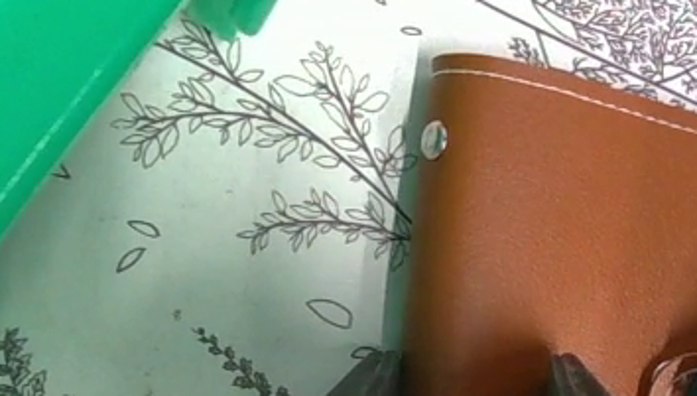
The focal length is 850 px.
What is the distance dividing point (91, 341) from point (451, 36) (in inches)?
3.25

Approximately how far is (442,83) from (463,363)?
49 millimetres

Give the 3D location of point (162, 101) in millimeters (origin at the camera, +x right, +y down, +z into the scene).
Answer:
(-30, -15, 146)

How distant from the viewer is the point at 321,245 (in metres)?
0.151

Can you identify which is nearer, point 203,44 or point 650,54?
point 203,44

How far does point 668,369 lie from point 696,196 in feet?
0.110

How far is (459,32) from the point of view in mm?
162

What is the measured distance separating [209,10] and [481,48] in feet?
0.165

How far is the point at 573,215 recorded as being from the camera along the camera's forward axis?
0.147 meters

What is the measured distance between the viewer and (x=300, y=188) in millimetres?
151

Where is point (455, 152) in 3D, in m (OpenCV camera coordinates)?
(0.019, -0.008, 0.144)

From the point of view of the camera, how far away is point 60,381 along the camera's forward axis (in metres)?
0.138

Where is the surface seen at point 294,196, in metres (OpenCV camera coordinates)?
(-0.009, 0.000, 0.150)

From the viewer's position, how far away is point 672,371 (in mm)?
149

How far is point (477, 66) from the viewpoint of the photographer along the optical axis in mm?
147

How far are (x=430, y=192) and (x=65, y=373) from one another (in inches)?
2.56

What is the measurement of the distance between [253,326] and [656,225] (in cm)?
7.5

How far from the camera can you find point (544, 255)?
0.145 m

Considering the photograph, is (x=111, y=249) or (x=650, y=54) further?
(x=650, y=54)

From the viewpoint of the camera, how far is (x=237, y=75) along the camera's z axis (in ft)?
0.492

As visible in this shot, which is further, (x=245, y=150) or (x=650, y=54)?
(x=650, y=54)
